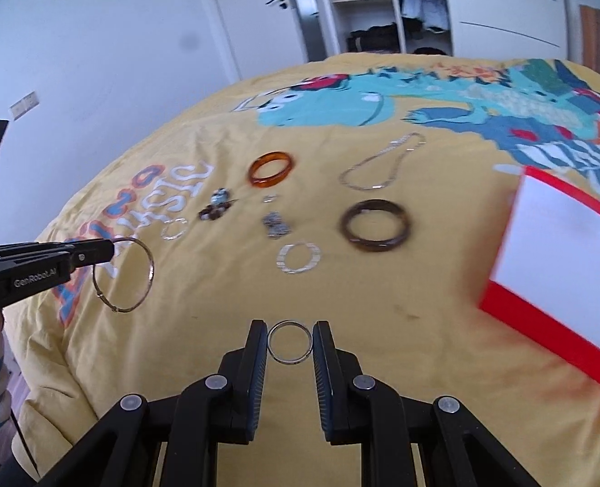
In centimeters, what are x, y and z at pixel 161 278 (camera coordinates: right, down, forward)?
(-15.8, 3.9, 29.2)

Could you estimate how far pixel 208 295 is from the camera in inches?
10.32

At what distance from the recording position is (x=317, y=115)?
1.790ft

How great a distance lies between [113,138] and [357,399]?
1.85 metres

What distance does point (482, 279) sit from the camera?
212 millimetres

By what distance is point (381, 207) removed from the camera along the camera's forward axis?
1.007 ft

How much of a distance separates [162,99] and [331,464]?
212.6cm

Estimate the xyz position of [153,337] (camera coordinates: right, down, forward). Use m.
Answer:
(-0.142, 0.090, 0.234)

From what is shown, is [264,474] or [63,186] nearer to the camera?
[264,474]

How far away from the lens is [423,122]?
440mm

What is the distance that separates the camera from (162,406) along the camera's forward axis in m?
0.06

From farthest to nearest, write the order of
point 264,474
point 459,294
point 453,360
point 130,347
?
1. point 130,347
2. point 459,294
3. point 453,360
4. point 264,474

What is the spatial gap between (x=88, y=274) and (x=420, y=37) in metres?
1.83

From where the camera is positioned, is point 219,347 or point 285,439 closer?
point 285,439

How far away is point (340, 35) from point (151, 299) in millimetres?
1679

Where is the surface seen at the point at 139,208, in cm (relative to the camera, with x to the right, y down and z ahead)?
(-27.5, -6.3, 42.5)

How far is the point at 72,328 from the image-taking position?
0.26m

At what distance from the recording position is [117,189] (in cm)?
54.7

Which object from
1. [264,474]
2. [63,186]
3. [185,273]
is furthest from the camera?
[63,186]

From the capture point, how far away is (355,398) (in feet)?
0.23

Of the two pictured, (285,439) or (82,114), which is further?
(82,114)

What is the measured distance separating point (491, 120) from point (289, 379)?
56.3 cm

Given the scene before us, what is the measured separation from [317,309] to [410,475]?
0.19 m
